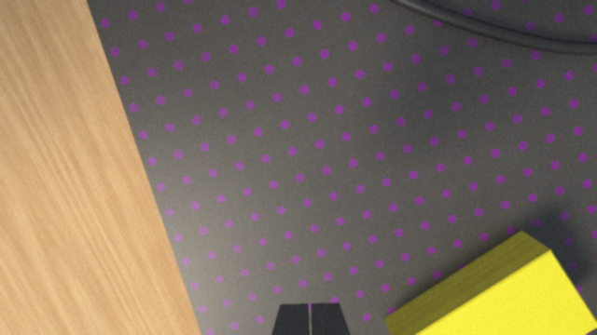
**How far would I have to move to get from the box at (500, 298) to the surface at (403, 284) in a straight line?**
1.9 inches

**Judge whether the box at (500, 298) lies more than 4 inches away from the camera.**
yes

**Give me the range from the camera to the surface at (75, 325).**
9.7 inches

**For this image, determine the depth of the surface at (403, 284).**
9.4 inches

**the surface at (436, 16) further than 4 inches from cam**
yes

